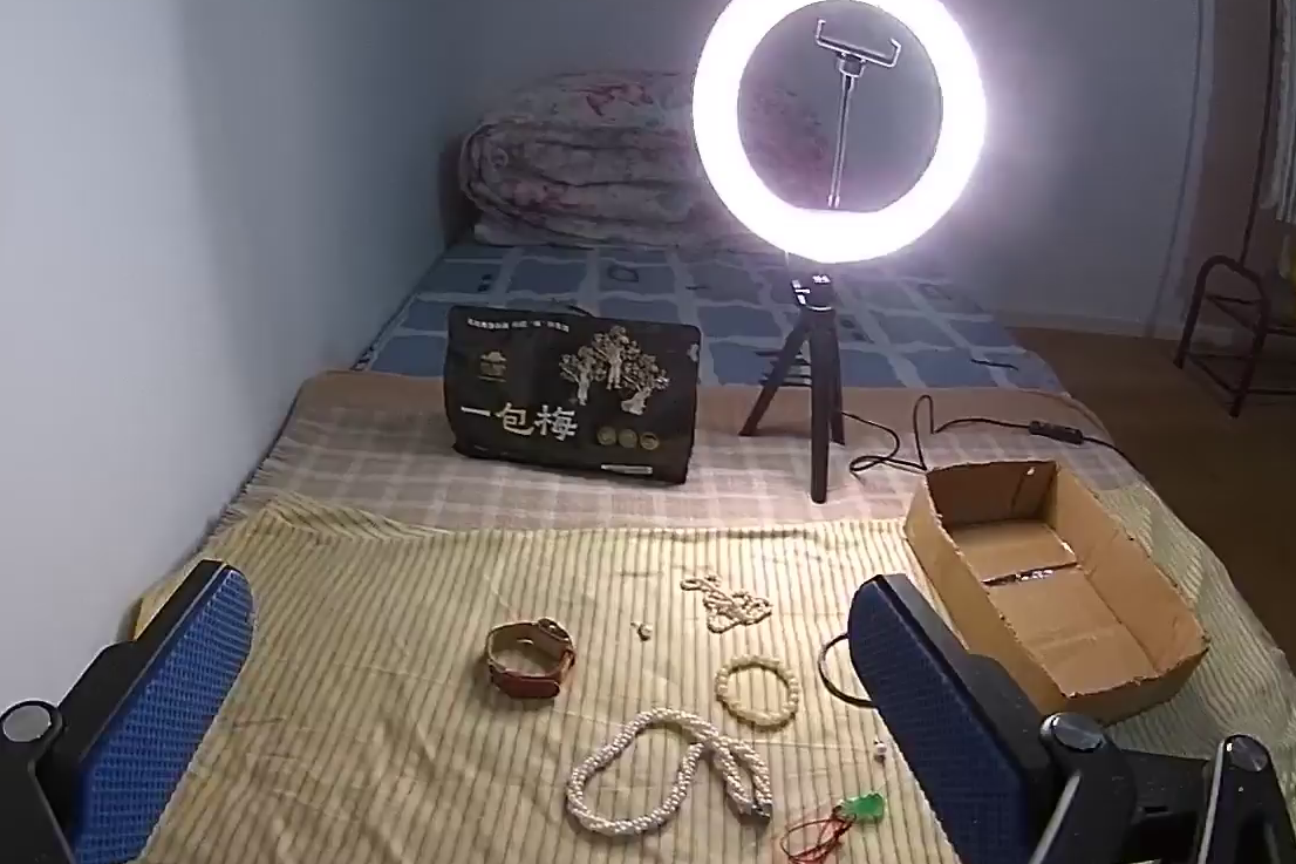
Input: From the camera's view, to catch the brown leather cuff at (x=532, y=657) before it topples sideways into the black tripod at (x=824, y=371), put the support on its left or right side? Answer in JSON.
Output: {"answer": "right"}
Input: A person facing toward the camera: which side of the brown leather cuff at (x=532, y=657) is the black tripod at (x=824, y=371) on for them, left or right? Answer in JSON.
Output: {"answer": "left"}
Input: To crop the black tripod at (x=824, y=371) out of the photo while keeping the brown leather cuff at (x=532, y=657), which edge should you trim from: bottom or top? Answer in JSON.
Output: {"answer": "top"}
